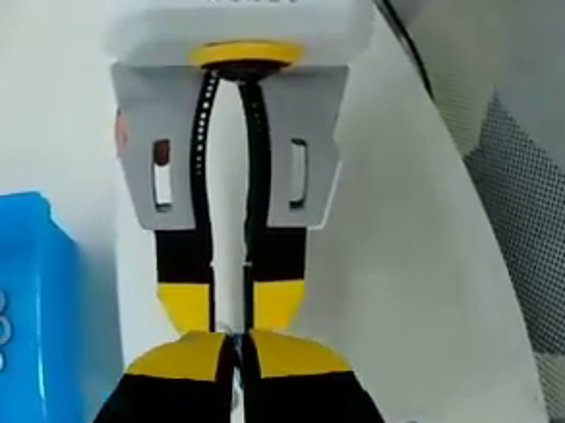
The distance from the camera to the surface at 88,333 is 0.21 m.
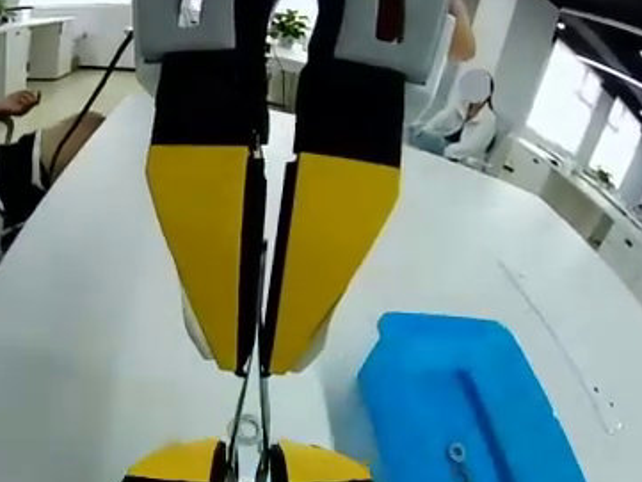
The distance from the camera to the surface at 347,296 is 0.32 m.
